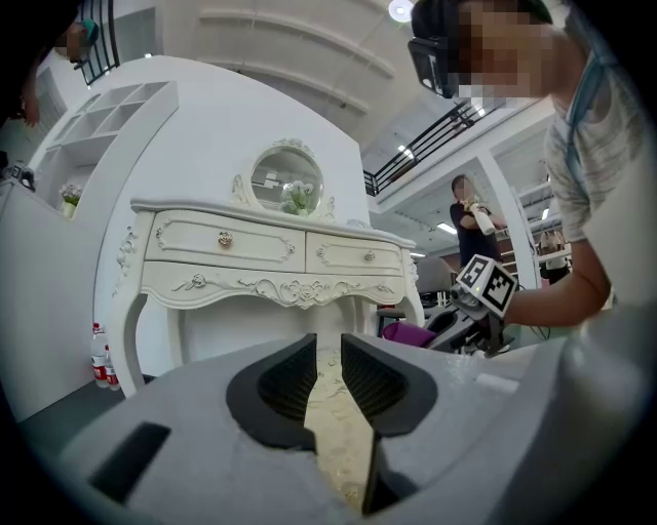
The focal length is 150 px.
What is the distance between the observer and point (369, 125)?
138.10 inches

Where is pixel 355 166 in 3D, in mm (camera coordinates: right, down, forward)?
(246, -829, 1252)

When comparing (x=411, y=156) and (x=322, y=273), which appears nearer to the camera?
(x=322, y=273)

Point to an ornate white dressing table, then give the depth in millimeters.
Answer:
(268,256), 365 millimeters

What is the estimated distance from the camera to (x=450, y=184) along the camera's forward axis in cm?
223.8

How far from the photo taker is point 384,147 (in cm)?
363.3

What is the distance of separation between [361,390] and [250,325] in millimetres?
753

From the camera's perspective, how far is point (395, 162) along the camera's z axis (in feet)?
10.52

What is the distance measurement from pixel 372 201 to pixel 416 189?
1.07 m

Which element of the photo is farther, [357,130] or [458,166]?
[357,130]

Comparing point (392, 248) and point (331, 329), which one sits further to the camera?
point (331, 329)

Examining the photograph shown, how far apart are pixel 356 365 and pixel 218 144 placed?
1203 mm

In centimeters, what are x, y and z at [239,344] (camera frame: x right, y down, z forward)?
(-42.0, 40.5, 62.6)

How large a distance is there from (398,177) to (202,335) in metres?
3.85

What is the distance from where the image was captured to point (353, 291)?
44.4cm

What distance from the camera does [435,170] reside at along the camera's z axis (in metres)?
2.04

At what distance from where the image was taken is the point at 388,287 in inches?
19.08

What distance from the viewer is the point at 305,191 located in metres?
0.77
